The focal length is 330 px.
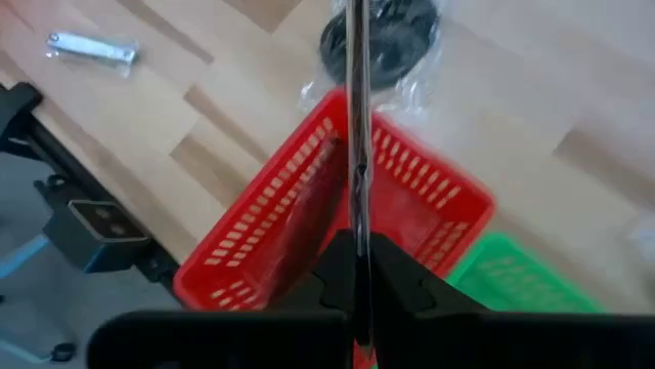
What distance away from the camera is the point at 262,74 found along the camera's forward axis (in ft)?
0.879

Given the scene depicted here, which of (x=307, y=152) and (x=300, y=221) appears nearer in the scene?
(x=307, y=152)

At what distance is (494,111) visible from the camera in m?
0.235

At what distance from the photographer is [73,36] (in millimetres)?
288

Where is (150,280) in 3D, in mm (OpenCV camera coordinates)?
(-134, 71, 249)

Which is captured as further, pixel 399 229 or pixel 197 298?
pixel 399 229

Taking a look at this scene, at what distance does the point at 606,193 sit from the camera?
21.5 centimetres

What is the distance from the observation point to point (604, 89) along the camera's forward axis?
225 mm

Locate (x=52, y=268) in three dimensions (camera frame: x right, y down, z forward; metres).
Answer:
(-0.958, 0.285, 1.141)

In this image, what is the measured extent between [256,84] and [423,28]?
136mm

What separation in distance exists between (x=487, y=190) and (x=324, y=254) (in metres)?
0.182

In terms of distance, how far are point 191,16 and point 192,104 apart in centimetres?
8.2

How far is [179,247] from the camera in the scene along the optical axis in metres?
0.254

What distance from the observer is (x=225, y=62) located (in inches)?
10.83

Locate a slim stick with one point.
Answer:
(355, 123)

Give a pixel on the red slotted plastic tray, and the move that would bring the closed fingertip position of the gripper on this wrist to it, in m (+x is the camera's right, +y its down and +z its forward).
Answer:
[409,205], offset (0.046, -0.005, 0.122)

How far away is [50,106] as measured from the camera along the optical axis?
29.5 cm

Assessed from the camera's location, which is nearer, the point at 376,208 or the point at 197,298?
the point at 197,298

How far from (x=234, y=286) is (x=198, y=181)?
8.9cm
